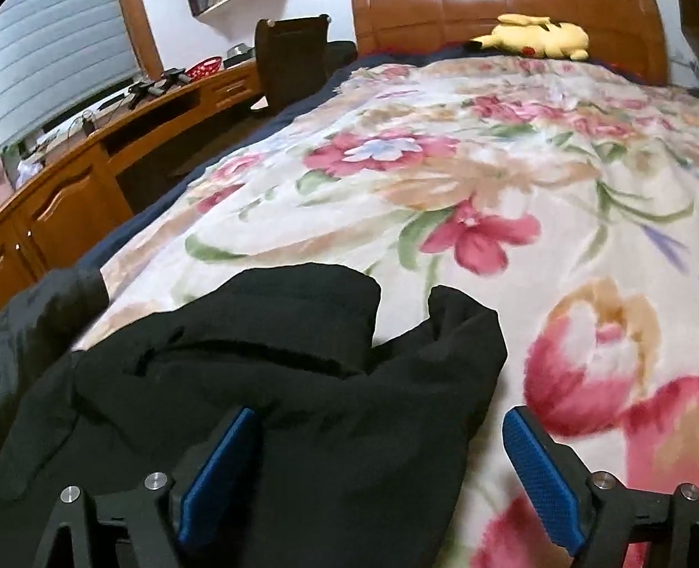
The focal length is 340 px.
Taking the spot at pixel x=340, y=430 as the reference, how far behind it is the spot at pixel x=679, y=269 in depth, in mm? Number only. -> 49
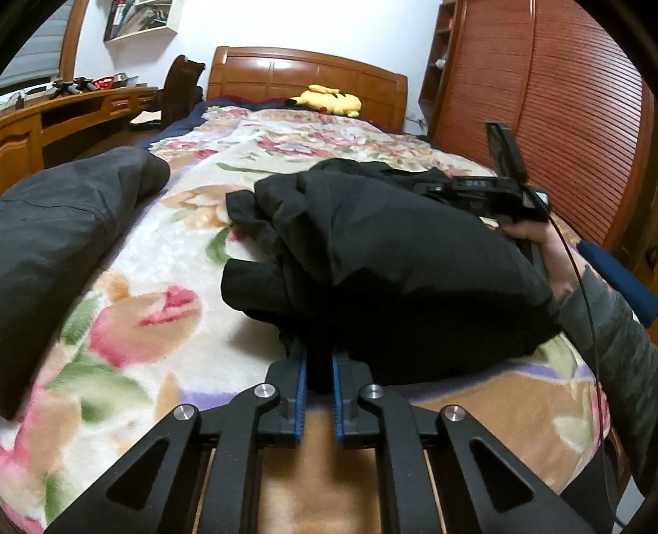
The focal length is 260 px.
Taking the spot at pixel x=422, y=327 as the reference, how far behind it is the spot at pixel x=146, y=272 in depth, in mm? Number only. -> 61
